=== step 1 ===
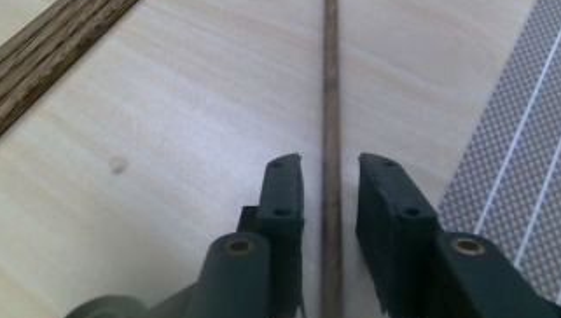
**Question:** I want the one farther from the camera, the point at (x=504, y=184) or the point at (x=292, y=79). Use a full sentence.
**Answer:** Between the point at (x=504, y=184) and the point at (x=292, y=79), the one lying at greater depth is the point at (x=292, y=79).

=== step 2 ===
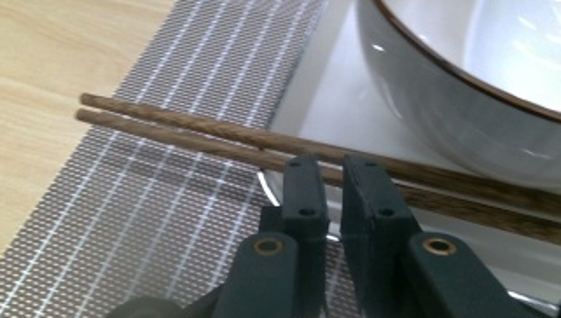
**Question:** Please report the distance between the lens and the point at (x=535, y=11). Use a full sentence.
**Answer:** Seen from the camera, the point at (x=535, y=11) lies at a depth of 125 millimeters.

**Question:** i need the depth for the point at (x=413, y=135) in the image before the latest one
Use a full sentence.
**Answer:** The point at (x=413, y=135) in the image before the latest one appears at a camera distance of 121 millimeters.

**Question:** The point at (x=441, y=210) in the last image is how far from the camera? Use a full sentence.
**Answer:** Seen from the camera, the point at (x=441, y=210) in the last image lies at a depth of 114 millimeters.

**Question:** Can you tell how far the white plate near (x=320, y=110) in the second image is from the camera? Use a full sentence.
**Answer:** The range from the camera to the white plate near (x=320, y=110) in the second image is 156 millimeters.

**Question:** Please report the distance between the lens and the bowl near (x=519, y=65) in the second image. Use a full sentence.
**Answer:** Looking through the camera, the bowl near (x=519, y=65) in the second image is about 125 millimeters away.

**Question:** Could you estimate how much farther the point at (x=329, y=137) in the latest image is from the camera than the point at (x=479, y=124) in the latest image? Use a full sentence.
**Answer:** Behind the point at (x=479, y=124) in the latest image, at a greater camera distance, sits the point at (x=329, y=137) in the latest image, by 66 millimeters.

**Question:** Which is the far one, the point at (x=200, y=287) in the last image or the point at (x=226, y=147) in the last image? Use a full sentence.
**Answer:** Of the point at (x=200, y=287) in the last image and the point at (x=226, y=147) in the last image, the one with the larger depth is the point at (x=226, y=147) in the last image.

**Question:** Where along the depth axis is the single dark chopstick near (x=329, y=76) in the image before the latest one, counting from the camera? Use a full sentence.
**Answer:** Along the camera's viewing axis, the single dark chopstick near (x=329, y=76) in the image before the latest one is 133 millimeters out.

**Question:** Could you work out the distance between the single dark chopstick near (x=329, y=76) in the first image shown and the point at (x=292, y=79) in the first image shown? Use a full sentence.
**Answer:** Taking depth into account, the single dark chopstick near (x=329, y=76) in the first image shown and the point at (x=292, y=79) in the first image shown are 13 millimeters apart.

